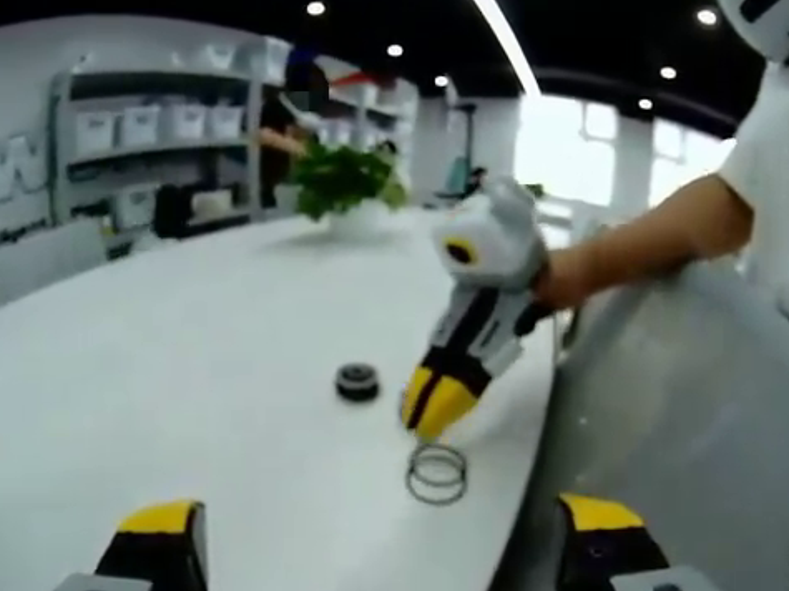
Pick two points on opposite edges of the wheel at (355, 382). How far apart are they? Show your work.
Physical size ≈ 3.8 cm
Opposite edges: (336, 382), (377, 382)
Size in pixels = 377 - 336 = 41 px
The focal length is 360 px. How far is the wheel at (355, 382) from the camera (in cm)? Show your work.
Distance = focal length · physical size / size in pixels = 360 · 3.8 / 41 = 33.4 cm
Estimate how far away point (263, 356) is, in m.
0.400
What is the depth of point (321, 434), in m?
0.289
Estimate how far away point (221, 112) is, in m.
1.896
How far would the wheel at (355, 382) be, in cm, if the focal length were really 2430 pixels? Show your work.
Distance = focal length · physical size / size in pixels = 2430 · 3.8 / 41 = 225.2 cm
